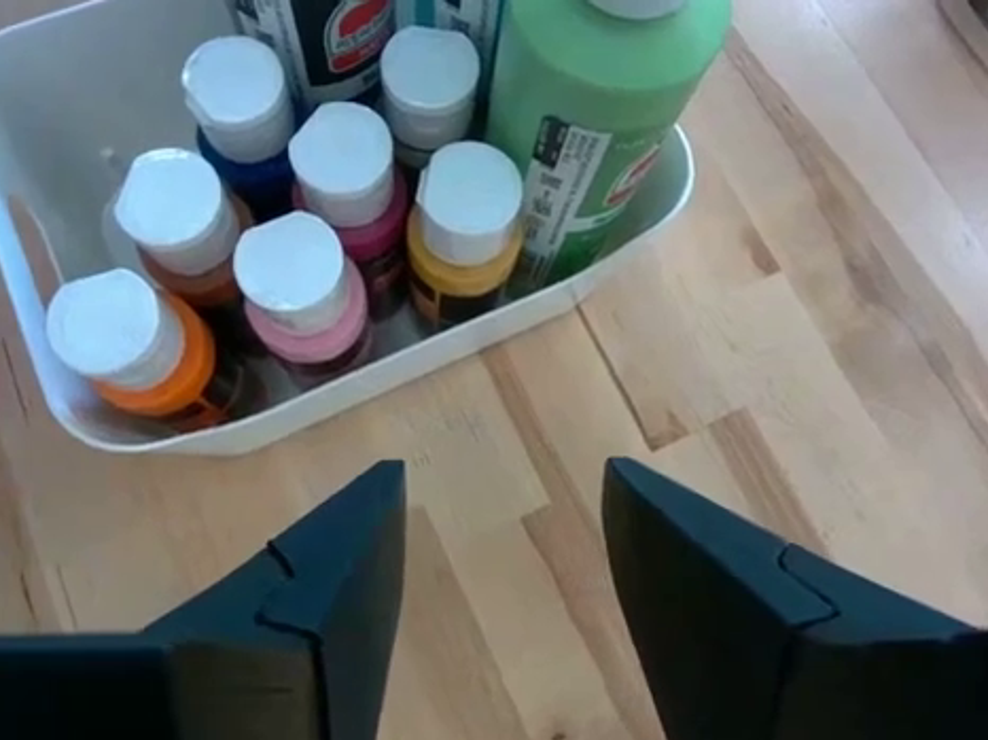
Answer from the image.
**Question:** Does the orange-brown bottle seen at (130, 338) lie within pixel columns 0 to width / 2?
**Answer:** Yes

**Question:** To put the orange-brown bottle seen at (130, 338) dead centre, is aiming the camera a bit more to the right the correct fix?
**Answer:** No

